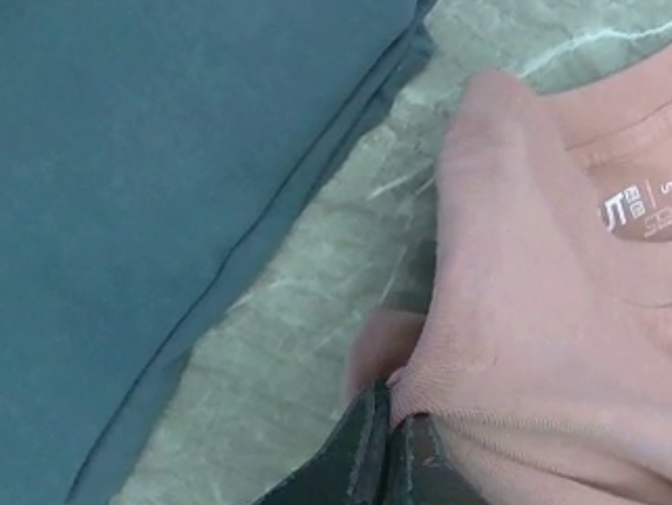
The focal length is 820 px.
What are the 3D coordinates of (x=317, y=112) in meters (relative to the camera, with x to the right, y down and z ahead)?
(-0.005, -0.040, 0.239)

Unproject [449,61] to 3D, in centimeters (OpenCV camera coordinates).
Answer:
(3.7, -6.1, 26.8)

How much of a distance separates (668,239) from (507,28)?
0.09 meters

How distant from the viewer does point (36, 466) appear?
0.23 m

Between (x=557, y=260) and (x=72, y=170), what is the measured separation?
0.14m

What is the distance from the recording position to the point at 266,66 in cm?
23.6

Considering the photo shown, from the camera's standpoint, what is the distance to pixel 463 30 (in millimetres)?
268

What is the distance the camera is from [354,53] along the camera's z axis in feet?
0.77

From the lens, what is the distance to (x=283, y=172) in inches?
9.58

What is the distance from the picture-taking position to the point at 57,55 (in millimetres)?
232

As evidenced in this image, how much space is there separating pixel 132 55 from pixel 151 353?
0.271ft

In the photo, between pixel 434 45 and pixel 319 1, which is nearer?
pixel 319 1

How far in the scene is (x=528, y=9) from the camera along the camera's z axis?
270mm

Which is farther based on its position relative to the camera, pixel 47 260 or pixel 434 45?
pixel 434 45

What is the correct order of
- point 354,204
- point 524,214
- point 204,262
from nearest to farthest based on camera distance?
point 524,214
point 204,262
point 354,204

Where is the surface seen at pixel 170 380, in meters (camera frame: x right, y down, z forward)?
(-0.049, 0.039, 0.250)

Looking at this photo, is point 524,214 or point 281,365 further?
point 281,365

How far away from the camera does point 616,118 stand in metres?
0.27

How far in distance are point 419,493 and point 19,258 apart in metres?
0.17

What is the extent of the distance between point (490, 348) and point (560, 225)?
0.226ft

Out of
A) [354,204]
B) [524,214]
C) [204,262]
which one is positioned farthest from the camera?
[354,204]

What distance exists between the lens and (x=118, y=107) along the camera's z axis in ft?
0.77
